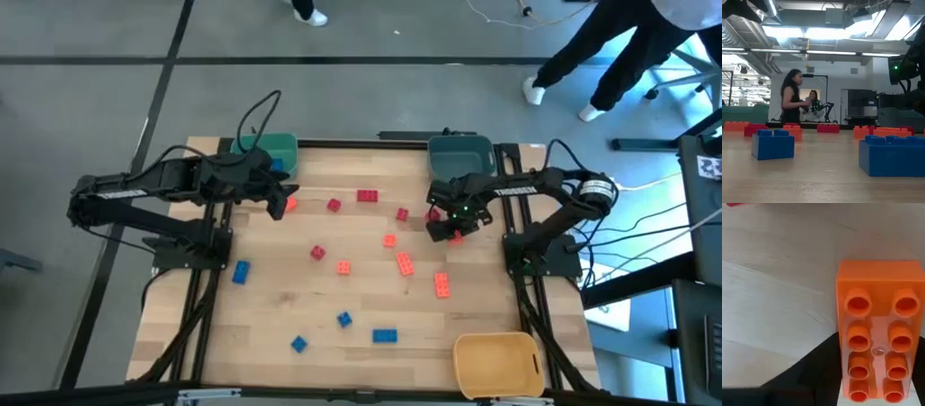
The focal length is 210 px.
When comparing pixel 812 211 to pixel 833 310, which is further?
pixel 833 310

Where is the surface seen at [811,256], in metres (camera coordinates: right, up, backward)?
(-0.004, 0.019, -0.087)

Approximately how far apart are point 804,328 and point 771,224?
0.159ft

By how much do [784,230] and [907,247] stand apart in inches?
1.87

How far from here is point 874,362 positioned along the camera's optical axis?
0.290 feet

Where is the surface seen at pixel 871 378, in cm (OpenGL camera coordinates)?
(2.2, -3.4, -9.3)

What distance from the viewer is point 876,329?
0.080m

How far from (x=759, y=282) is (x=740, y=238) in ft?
0.063

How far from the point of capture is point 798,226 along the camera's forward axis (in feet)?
0.269

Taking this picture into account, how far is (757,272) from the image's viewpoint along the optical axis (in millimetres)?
95

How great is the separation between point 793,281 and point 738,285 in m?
0.025

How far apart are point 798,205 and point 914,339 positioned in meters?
0.067

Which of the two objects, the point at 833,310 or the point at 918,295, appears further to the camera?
the point at 833,310

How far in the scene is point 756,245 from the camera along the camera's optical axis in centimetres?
8.9

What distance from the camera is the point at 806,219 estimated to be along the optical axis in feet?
0.263

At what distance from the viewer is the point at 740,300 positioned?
0.342ft

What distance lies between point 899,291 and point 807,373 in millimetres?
40

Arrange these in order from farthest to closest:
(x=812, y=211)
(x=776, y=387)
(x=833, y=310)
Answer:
(x=833, y=310) > (x=812, y=211) > (x=776, y=387)

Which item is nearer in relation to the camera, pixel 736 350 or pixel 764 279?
pixel 764 279

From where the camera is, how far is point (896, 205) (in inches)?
2.81

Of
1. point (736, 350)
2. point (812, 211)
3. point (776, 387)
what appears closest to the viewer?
point (776, 387)

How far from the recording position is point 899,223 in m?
0.074

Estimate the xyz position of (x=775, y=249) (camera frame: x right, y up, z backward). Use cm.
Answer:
(-1.8, 2.2, -8.8)
